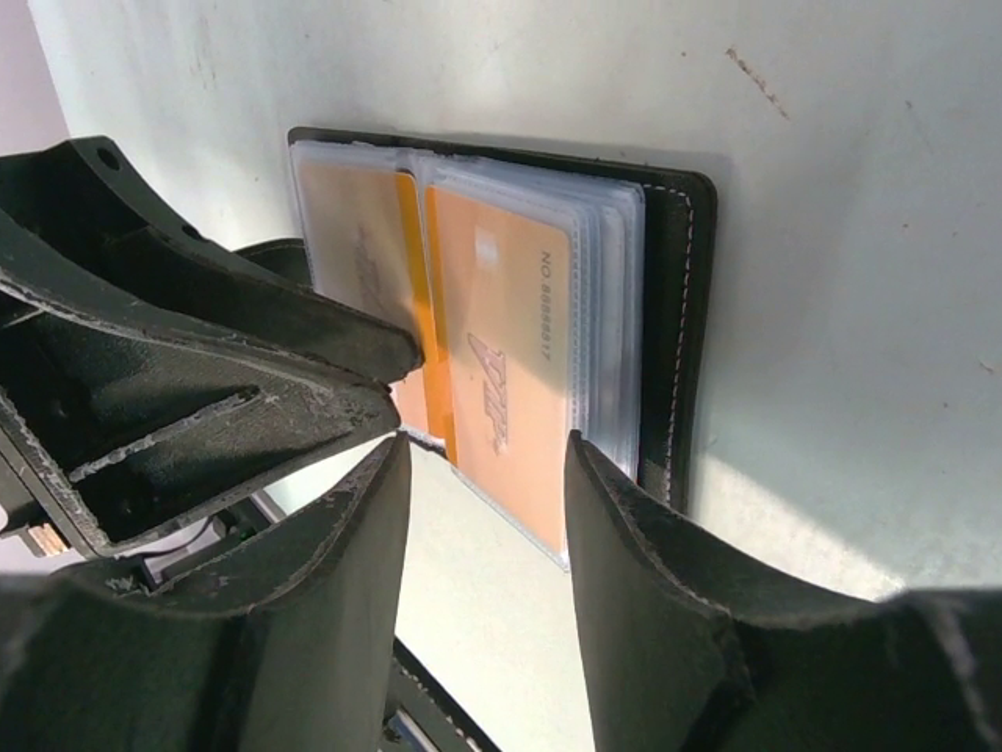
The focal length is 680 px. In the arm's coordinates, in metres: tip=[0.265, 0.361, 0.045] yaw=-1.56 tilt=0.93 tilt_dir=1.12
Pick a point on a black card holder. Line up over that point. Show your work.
Black card holder: pixel (678, 191)
Spot straight below the gripper: (546, 422)
Gap right in the picture: about 0.021 m
Gap up in the picture: about 0.057 m
Picture right, in the arm's axes = (cos(yaw), sin(yaw)) = (cos(-1.56), sin(-1.56)) = (0.011, -1.000)
Picture up, in the arm's axes = (-sin(yaw), cos(yaw)) = (1.000, 0.011)
Move = gap right * picture right + gap up * picture up = 0.021 * (0.011, -1.000) + 0.057 * (1.000, 0.011) = (0.057, -0.020) m
New position = tip + move = (0.265, 0.361) + (0.057, -0.020) = (0.322, 0.341) m
Distance to move = sqrt(0.057^2 + (-0.020)^2) = 0.060 m
Lined up before the move (within 0.02 m)? 0.060 >= 0.02, so no
